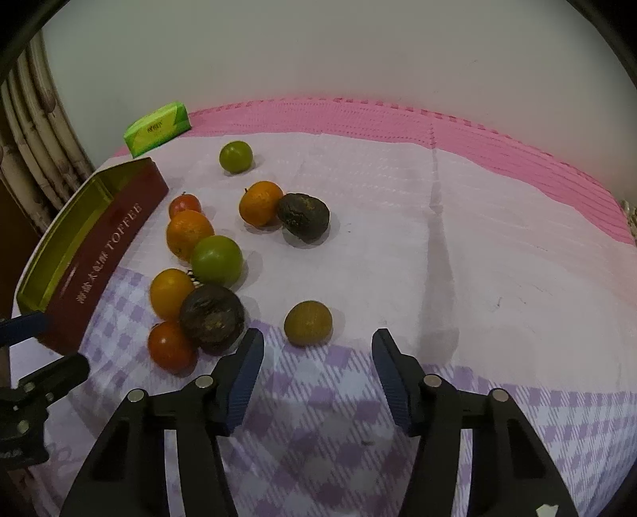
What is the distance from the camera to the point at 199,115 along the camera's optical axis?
0.41 m

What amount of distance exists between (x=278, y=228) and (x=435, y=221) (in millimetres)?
125

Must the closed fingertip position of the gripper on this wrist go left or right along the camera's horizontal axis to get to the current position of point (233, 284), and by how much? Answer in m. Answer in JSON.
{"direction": "left", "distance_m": 0.059}

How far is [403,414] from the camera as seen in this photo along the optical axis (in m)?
0.07

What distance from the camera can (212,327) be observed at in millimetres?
124

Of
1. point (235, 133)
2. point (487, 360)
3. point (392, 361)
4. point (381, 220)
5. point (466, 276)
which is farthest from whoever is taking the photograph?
point (235, 133)

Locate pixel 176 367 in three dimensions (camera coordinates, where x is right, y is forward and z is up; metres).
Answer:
(-0.082, 0.117, -0.056)

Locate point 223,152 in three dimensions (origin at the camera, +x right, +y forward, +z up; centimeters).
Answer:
(-9.9, 22.3, 12.5)

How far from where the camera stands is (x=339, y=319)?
0.14 m

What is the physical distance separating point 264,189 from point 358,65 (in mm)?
319

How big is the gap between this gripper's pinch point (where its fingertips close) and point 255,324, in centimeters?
4.2

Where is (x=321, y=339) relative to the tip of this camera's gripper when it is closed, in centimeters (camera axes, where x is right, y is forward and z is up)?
(0.1, -0.2, -0.1)

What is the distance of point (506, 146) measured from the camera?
0.26 metres

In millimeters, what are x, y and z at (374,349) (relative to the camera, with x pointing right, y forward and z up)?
(27, 111, -38)

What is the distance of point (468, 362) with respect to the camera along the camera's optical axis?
117 mm

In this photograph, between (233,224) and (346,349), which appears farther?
(233,224)

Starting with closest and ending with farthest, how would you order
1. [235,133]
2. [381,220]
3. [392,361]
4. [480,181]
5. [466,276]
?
1. [392,361]
2. [466,276]
3. [381,220]
4. [480,181]
5. [235,133]

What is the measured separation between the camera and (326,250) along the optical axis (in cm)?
17.2

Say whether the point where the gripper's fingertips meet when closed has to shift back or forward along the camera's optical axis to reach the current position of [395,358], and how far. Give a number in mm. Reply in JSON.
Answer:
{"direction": "back", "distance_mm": 40}

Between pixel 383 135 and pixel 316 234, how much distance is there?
19.6 cm

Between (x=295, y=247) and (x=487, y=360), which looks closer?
(x=487, y=360)

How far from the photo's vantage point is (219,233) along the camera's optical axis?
0.629 ft

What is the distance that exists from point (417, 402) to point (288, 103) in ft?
1.47

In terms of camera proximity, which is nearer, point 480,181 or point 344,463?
point 344,463

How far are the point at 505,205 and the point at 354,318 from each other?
196mm

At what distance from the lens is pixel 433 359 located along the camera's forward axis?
12.2 centimetres

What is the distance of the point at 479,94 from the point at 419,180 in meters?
0.26
